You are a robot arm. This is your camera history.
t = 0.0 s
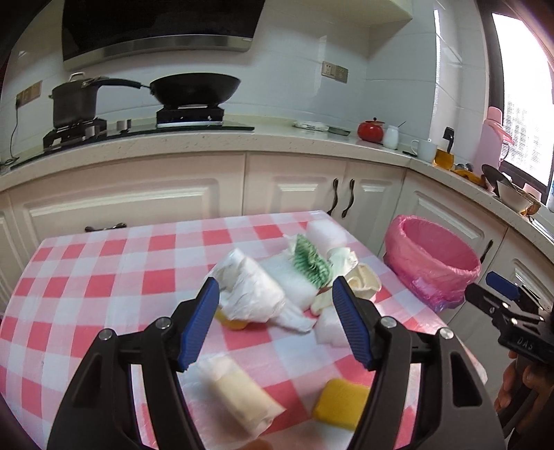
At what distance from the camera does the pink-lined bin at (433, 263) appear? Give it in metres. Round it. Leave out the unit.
0.30
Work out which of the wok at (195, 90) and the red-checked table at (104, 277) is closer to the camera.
red-checked table
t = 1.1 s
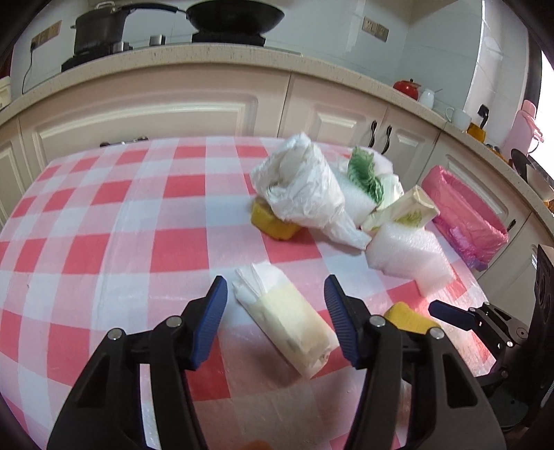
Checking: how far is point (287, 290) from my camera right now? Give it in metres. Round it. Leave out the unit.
0.16
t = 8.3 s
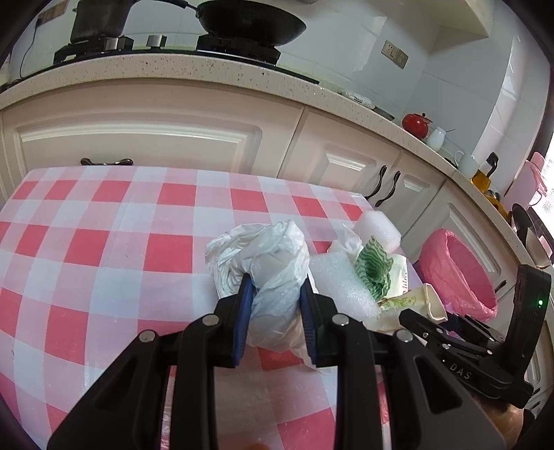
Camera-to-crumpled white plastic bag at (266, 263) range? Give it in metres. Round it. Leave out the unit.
0.10
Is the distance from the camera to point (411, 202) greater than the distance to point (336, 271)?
yes
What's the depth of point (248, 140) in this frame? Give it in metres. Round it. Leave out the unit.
0.37
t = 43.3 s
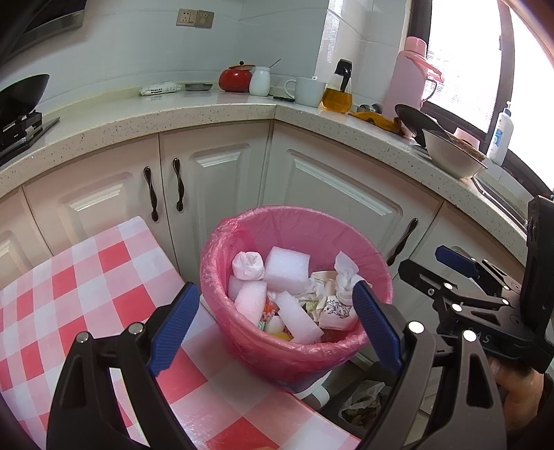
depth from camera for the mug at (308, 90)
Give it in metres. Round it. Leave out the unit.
0.53
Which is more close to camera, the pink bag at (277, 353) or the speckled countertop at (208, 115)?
pink bag
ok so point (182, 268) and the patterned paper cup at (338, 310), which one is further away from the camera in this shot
point (182, 268)
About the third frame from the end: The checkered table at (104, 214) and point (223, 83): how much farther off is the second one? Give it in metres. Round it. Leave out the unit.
0.15
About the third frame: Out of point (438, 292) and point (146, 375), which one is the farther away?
point (438, 292)
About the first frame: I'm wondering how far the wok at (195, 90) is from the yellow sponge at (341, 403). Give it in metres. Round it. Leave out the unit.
0.72
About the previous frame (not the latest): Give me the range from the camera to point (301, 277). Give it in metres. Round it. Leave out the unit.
0.10
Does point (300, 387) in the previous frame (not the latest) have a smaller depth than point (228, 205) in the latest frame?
yes
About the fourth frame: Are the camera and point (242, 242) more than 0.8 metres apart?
no
